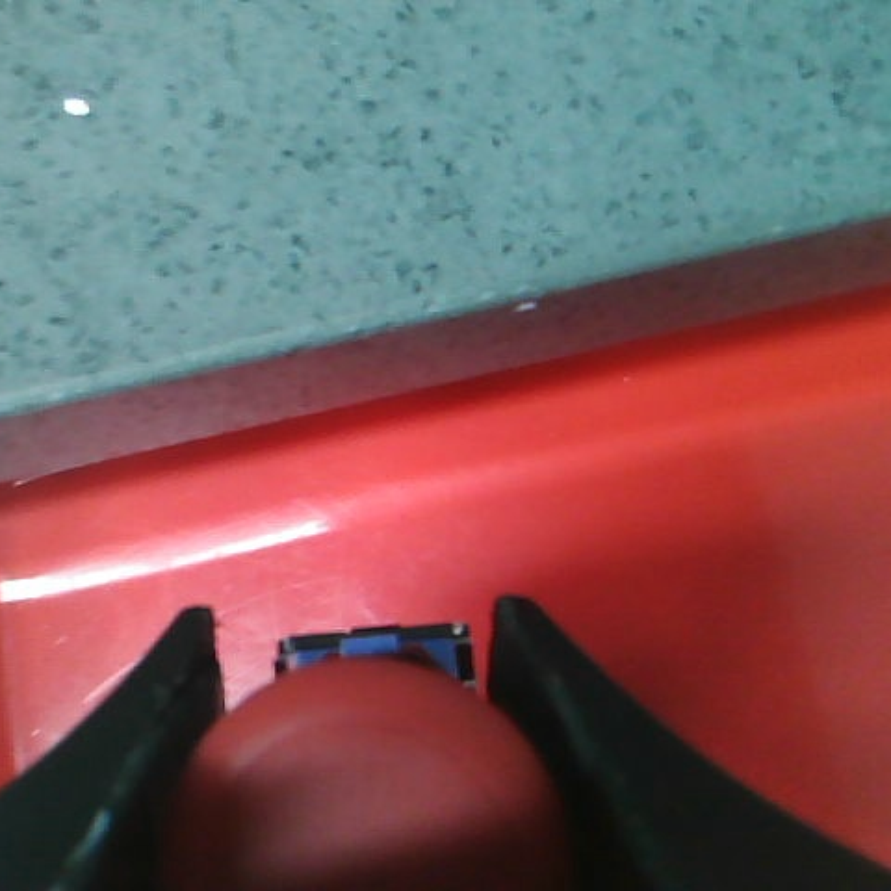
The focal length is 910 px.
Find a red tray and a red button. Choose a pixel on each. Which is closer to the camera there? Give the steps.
Red tray: pixel (726, 483), depth ≈ 22.3 cm
Red button: pixel (368, 771), depth ≈ 8.0 cm
Depths: 8.0 < 22.3
Closer to the camera: red button
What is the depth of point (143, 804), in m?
0.075
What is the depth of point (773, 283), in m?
0.167
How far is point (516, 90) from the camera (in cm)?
15.4
